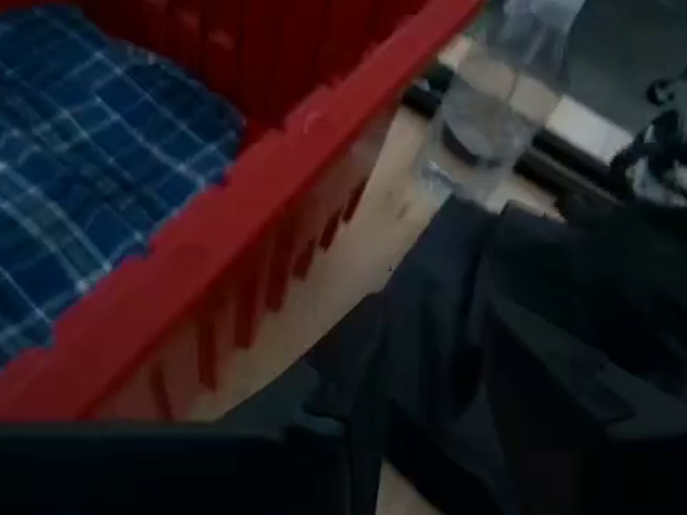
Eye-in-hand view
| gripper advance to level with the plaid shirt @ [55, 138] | 0.25 m. |
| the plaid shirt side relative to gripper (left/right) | Left. |
